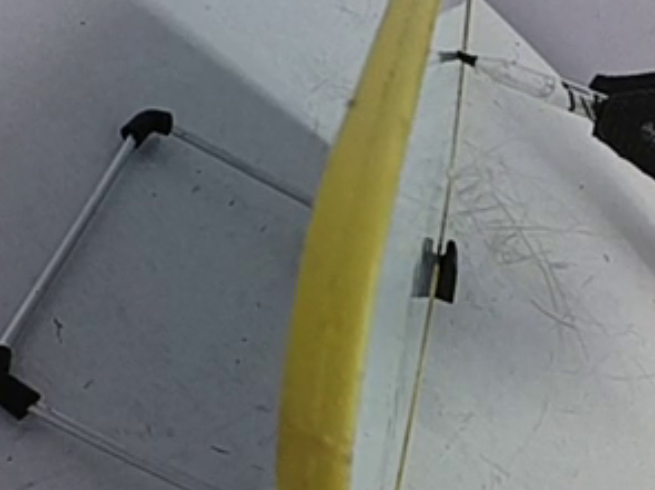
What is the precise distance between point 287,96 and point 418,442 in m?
0.203

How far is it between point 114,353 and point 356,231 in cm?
21.6

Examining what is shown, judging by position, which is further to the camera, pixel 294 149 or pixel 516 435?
pixel 294 149

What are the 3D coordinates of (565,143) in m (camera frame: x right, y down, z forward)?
(0.203, -0.086, 0.619)

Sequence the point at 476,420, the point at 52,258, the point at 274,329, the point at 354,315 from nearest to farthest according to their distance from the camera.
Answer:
the point at 354,315 → the point at 52,258 → the point at 274,329 → the point at 476,420

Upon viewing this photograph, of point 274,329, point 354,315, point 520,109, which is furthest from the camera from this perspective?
point 520,109

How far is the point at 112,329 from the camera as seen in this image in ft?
0.872

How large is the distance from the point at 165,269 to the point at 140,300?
20 mm

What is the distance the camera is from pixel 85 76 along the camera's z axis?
33.2 centimetres

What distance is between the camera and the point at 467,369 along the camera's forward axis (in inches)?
14.59

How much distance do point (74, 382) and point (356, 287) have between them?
0.208m

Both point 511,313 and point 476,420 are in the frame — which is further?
point 511,313

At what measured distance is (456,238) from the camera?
1.417 ft

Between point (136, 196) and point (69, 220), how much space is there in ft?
0.118

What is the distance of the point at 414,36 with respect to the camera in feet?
0.270

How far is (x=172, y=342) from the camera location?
0.912 ft

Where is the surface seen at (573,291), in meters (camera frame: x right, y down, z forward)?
(0.162, 0.031, 0.479)

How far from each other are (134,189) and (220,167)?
0.051 m

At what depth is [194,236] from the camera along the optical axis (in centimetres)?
31.6

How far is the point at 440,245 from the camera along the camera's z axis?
1.374 feet

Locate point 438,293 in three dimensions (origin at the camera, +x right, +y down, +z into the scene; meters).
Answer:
(0.058, 0.026, 0.392)

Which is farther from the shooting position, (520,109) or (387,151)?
(520,109)

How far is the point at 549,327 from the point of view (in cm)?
43.8
